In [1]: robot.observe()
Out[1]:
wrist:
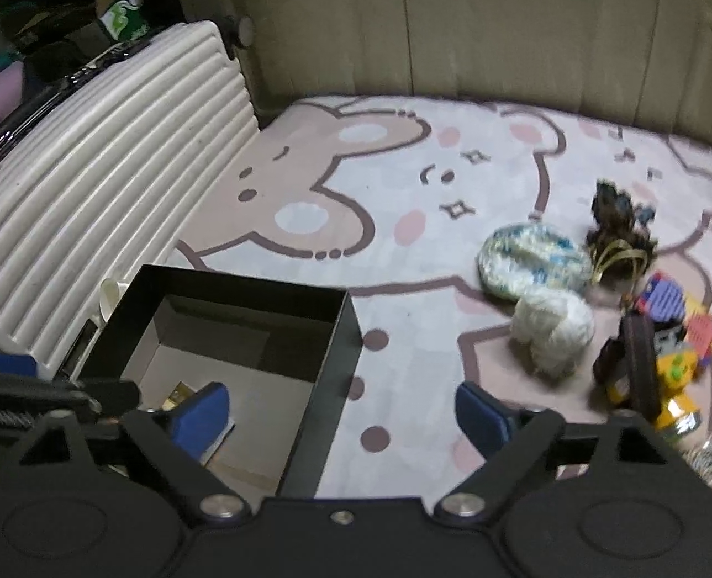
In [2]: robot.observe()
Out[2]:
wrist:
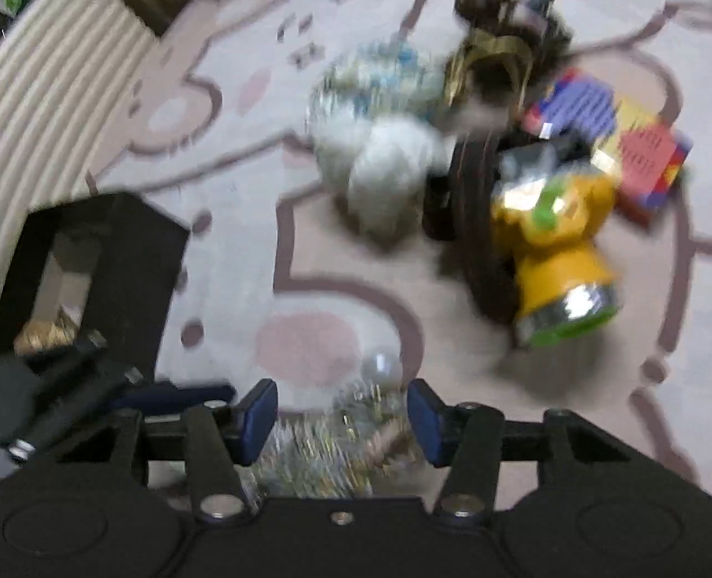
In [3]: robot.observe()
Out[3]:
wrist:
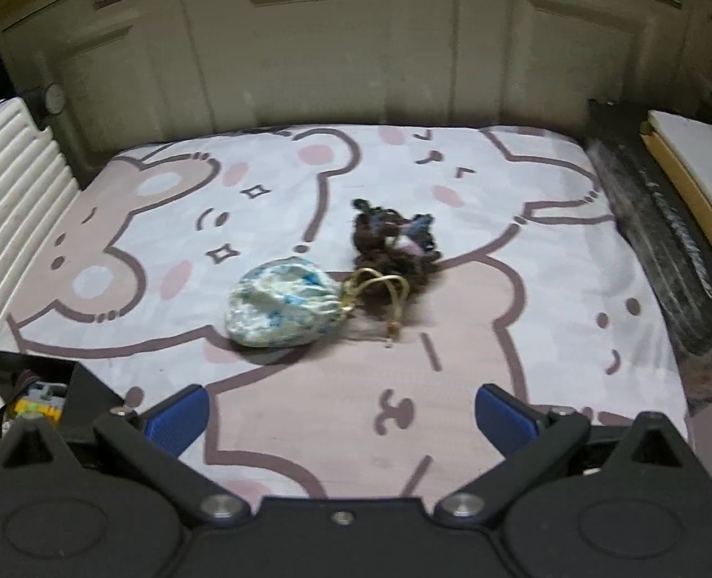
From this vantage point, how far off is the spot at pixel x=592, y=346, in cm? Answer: 31.1 cm
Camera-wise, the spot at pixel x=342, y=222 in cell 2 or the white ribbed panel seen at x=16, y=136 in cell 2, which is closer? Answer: the spot at pixel x=342, y=222 in cell 2
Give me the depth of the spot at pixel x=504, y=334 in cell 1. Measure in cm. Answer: 31.3 cm
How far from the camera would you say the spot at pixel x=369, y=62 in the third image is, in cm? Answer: 47.9 cm
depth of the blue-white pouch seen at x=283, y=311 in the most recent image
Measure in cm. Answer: 31.1 cm
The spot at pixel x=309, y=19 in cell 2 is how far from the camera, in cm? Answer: 32.9 cm
